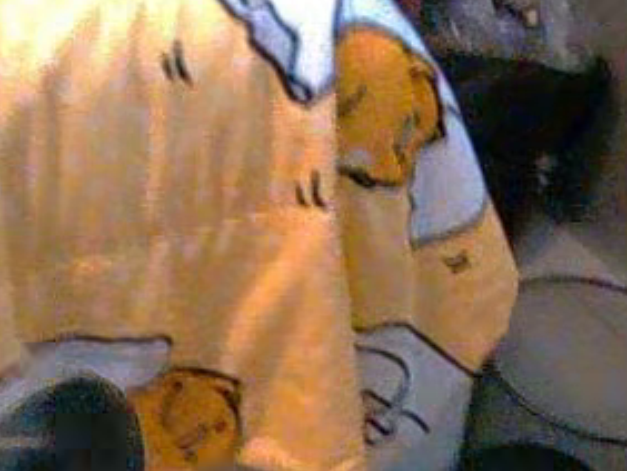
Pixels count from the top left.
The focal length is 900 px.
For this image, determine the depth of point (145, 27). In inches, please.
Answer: 23.1 inches.
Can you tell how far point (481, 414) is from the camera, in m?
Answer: 0.880 metres.
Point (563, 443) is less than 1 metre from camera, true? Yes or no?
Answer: Yes.
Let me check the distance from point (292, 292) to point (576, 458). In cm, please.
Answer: 40.4 centimetres.
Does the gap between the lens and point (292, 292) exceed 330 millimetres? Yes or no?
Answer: Yes.
